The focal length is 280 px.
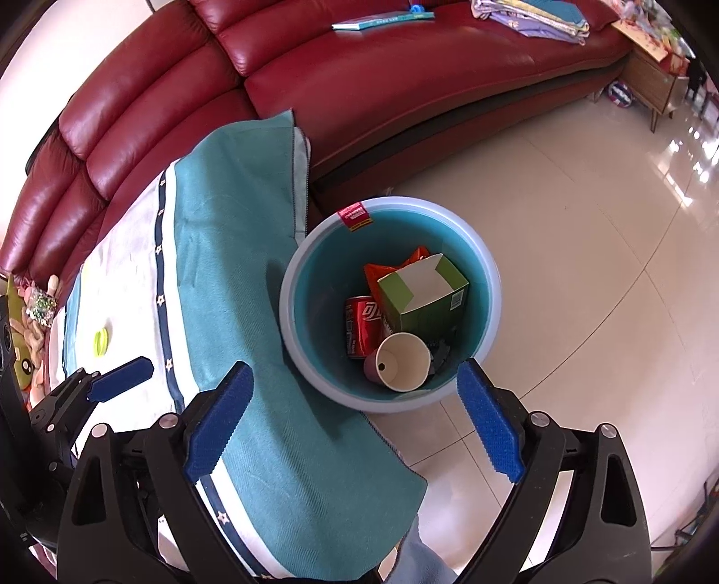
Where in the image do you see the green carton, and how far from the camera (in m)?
(423, 297), 0.317 m

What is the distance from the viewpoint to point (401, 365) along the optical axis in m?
0.332

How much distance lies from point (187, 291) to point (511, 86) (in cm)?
82.6

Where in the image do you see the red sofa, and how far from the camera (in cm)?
[360, 81], 45.9 cm

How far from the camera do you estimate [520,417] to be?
2.73 inches

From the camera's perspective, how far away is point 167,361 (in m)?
0.258

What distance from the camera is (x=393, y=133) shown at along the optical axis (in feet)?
1.697

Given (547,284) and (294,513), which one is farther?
(547,284)

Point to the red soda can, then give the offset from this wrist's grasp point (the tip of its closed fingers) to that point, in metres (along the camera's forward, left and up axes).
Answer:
[360,326], offset (0.285, -0.006, -0.018)

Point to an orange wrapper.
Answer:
(375, 274)

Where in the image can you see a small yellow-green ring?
(101,342)

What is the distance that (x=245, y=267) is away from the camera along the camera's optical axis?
290 millimetres

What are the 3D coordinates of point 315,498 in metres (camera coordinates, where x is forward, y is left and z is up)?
(0.178, 0.033, -0.171)

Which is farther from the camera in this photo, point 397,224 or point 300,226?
point 300,226

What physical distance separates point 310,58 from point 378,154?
1.255ft

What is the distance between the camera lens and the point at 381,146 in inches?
21.55

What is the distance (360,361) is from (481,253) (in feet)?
0.851

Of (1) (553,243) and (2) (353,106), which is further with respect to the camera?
(1) (553,243)

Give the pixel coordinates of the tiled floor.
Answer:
[607, 252]

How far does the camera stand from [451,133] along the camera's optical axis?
0.592 meters

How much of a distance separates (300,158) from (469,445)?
2.370 ft

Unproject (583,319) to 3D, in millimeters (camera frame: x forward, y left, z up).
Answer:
(548, -604, -79)

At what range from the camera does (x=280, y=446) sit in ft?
0.644
